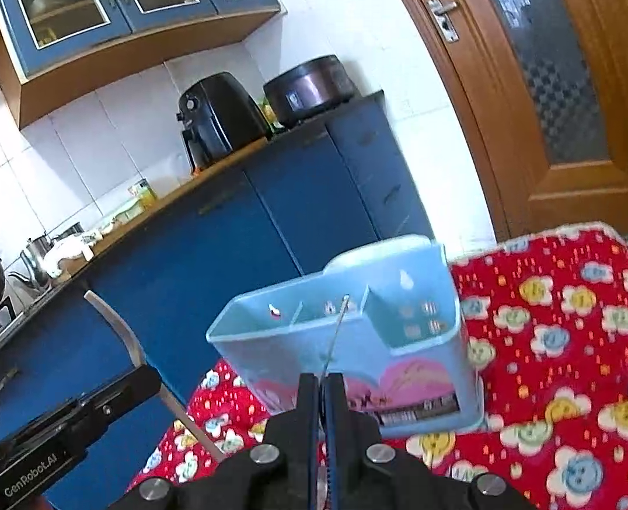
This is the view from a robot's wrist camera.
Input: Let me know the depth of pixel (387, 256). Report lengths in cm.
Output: 25.6 cm.
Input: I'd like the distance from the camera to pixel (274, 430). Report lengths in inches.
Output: 3.4 in.
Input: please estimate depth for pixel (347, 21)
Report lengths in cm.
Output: 121.5 cm.
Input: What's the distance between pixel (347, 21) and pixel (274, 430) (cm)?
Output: 150.9 cm.
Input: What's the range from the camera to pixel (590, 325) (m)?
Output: 0.250 m.
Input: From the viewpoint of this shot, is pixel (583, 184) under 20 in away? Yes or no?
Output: No.
